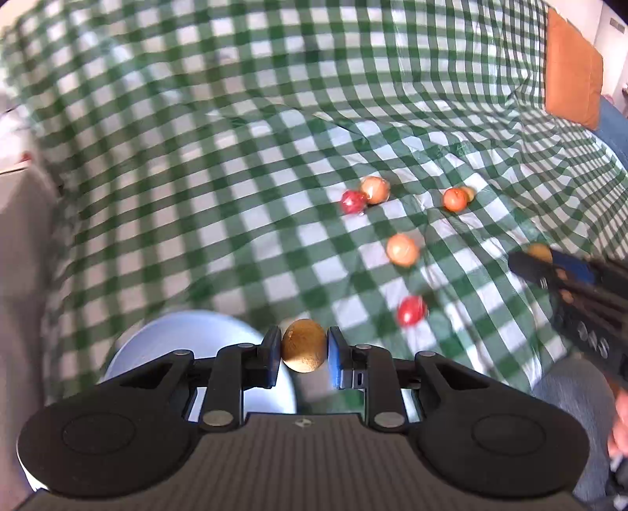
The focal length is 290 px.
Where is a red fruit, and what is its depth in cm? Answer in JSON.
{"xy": [413, 309], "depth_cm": 29.2}
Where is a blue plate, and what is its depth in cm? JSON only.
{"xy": [203, 332], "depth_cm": 28.1}
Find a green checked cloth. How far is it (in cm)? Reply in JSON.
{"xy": [206, 139], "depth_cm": 44.4}
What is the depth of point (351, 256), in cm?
35.4
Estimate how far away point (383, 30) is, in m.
0.45
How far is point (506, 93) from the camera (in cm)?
57.8
